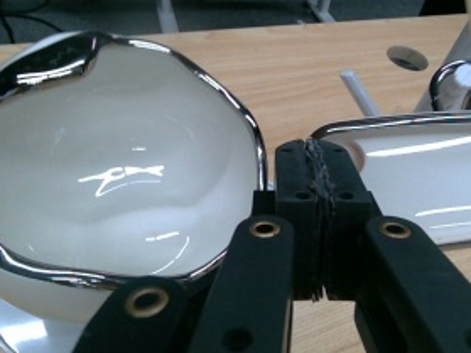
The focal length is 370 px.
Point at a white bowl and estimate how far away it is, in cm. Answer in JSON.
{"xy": [107, 164], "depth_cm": 21.1}
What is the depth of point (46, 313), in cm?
13.4
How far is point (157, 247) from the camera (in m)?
0.214
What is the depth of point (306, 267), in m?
0.081
